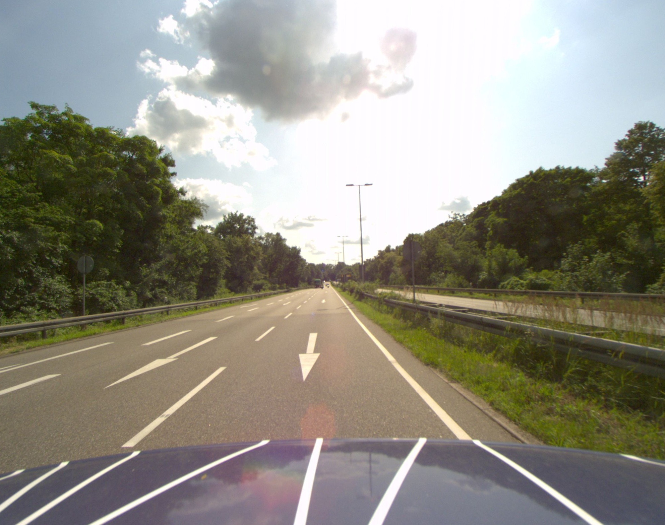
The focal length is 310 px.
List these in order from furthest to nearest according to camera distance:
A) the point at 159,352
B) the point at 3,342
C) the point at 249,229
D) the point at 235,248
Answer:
the point at 249,229
the point at 235,248
the point at 3,342
the point at 159,352

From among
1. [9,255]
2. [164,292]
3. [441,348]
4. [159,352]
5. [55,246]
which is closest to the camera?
[441,348]

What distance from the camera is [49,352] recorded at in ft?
29.7

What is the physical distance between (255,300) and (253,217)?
22.0 meters

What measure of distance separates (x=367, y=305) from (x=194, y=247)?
20.2m

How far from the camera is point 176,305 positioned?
69.3 feet

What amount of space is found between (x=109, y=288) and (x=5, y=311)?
15.0 ft

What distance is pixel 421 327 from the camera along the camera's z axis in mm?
9668

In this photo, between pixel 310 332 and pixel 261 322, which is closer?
pixel 310 332

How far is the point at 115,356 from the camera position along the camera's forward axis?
7955 millimetres

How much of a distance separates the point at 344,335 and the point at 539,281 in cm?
2298

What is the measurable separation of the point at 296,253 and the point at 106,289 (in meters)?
61.0

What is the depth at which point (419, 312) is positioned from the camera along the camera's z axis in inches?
390

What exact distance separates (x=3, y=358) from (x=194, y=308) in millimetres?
14433

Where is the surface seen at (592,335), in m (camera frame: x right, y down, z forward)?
(3.33, 0.95, 4.01)

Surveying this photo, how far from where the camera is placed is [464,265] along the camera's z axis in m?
35.3

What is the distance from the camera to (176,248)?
2708cm

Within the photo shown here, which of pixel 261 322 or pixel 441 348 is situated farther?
pixel 261 322

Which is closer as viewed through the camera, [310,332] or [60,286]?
[310,332]

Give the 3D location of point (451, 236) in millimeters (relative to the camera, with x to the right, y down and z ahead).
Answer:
(28868, -6081, 76195)

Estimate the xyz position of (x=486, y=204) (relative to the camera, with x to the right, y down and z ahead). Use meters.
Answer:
(29.91, -11.03, 61.76)

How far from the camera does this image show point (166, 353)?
26.4 ft

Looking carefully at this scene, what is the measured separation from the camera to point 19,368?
277 inches
